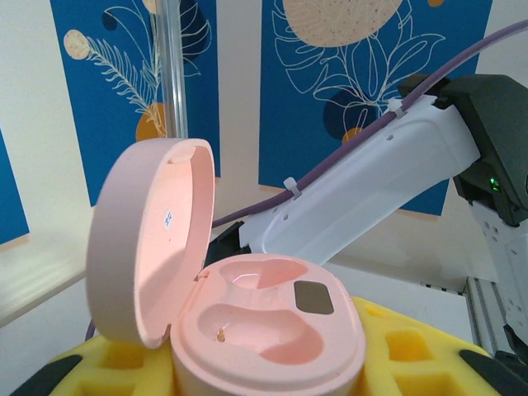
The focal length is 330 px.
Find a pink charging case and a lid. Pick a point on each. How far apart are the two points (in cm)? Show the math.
Pink charging case: pixel (256, 325), depth ≈ 7.0 cm
Lid: pixel (125, 241), depth ≈ 5.2 cm
Difference across the image ≈ 2.9 cm
Depth difference = 7.0 - 5.2 = 1.8 cm
Total distance = √(difference across the image² + depth difference²) = √(2.9² + 1.8²) = 3.4 cm
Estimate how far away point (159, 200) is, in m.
0.079
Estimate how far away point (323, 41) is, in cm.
65.4
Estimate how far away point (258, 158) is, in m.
0.801
